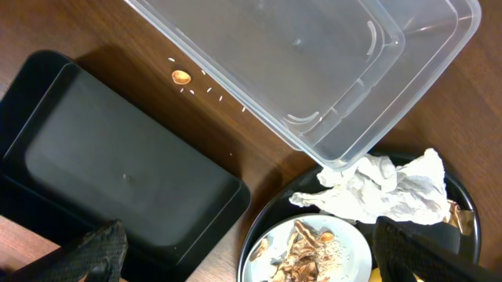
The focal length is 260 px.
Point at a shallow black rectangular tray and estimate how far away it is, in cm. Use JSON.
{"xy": [118, 172], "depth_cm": 31.6}
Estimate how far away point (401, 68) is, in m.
0.286
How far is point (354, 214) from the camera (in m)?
0.323
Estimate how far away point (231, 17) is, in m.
0.286
